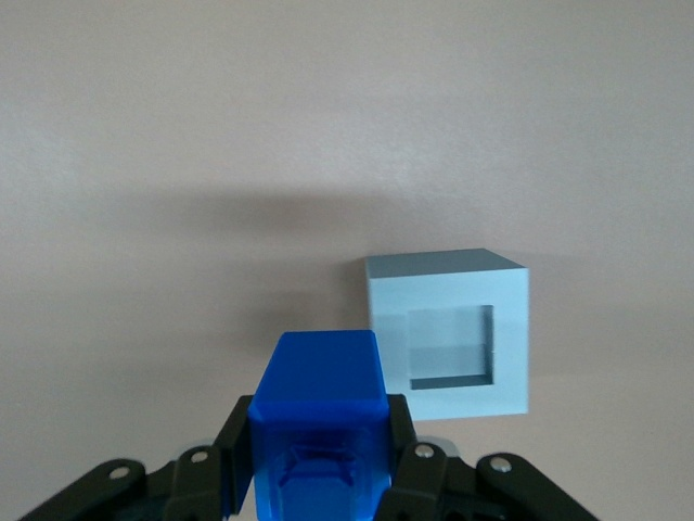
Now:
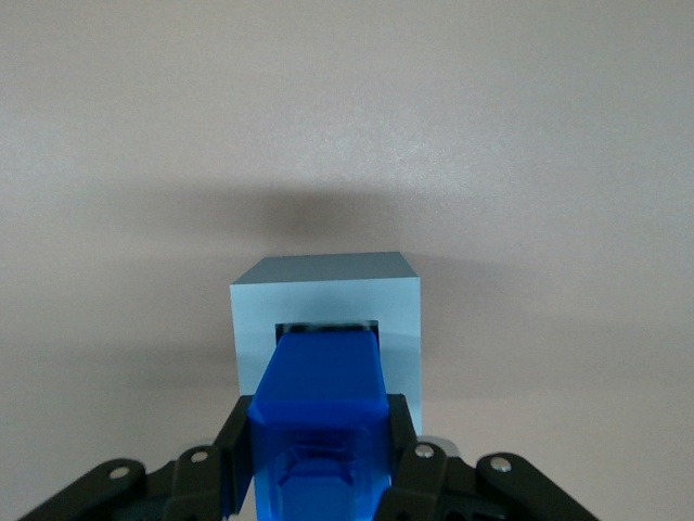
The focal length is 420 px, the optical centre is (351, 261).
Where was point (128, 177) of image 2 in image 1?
[248, 190]
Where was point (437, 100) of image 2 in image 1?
[517, 116]
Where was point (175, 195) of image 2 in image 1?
[288, 205]
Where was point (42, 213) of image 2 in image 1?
[172, 223]
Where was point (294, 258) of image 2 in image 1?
[396, 257]
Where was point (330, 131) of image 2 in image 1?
[424, 146]
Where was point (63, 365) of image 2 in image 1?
[187, 356]
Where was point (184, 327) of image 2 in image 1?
[295, 320]
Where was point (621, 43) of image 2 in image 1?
[677, 62]
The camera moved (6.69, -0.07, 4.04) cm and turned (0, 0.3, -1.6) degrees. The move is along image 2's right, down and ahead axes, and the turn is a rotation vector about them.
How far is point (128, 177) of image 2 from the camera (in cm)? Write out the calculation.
In image 1: (248, 190)
Lens distortion: small
Corrected for the turn = (248, 190) rotated by (0, -0.3, 1.6) degrees = (248, 187)
Shift in x = 248 - 128 = 120 px
Pixels from centre = 248 - 351 = -103 px
Depth = (focal length · move right - pixels from centre · move ahead) / shift = (420 · 6.69 - (-103) · 4.04) / 120 = (2809.8 - (-416.12)) / 120 = 3225.92 / 120 = 26.9 cm
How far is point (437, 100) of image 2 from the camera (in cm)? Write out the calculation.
In image 1: (517, 116)
Lens distortion: small
Corrected for the turn = (517, 116) rotated by (0, -0.3, 1.6) degrees = (518, 121)
Shift in x = 518 - 437 = 81 px
Pixels from centre = 518 - 351 = 167 px
Depth = (focal length · move right - pixels from centre · move ahead) / shift = (420 · 6.69 - 167 · 4.04) / 81 = (2809.8 - 674.68) / 81 = 2135.12 / 81 = 26.4 cm
